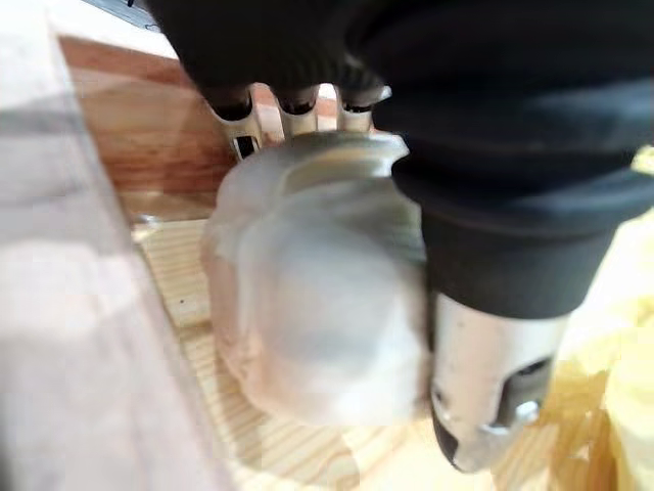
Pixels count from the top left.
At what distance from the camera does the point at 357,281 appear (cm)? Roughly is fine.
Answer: 7
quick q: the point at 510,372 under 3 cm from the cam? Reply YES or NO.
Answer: NO
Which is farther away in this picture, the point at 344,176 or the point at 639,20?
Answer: point at 344,176
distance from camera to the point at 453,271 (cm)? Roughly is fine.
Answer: 6
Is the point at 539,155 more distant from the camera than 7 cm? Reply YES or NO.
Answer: NO
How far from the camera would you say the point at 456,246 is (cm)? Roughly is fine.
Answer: 6
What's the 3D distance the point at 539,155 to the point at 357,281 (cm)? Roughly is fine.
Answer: 4
